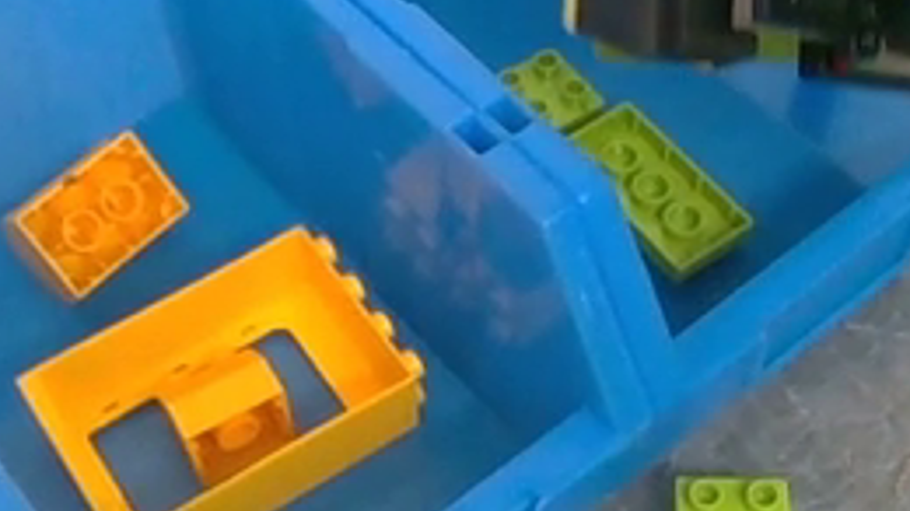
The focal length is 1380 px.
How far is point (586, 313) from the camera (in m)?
0.34
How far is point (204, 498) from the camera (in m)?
0.38
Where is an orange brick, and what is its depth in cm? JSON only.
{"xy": [103, 211], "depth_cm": 44.3}
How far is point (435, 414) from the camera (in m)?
0.42
